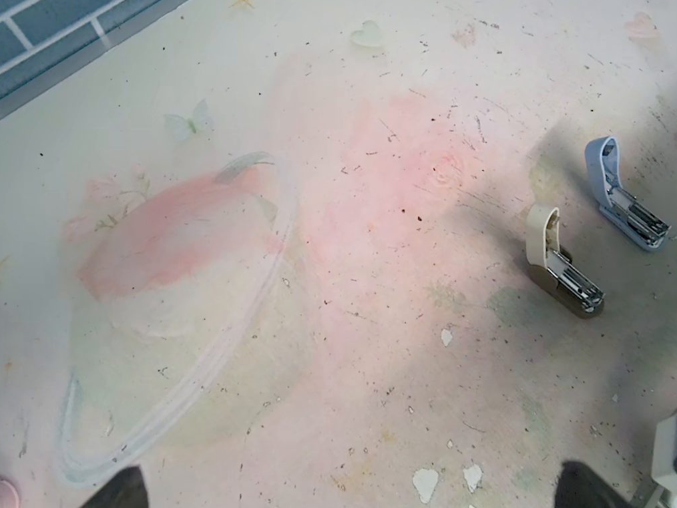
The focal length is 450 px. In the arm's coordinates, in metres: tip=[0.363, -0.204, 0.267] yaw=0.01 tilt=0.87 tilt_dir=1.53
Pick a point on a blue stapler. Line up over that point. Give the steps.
Blue stapler: at (630, 216)
Going straight down, the gripper lands at: (325, 444)
Offset right in the picture: about 0.264 m
Offset up in the picture: about 0.164 m
Picture right, in the arm's axes = (cos(yaw), sin(yaw)) = (cos(0.01), sin(0.01)) = (1.000, 0.010)
Picture up, in the arm's axes = (-sin(yaw), cos(yaw)) = (-0.010, 1.000)
Move = offset right * picture right + offset up * picture up = 0.264 * (1.000, 0.010) + 0.164 * (-0.010, 1.000) = (0.262, 0.167) m
Goal = tip + move = (0.363, -0.204) + (0.262, 0.167) = (0.625, -0.037) m
Length of the move = sqrt(0.262^2 + 0.167^2) = 0.311 m
Lined up to begin with (within 0.02 m)? 0.311 >= 0.02, so no
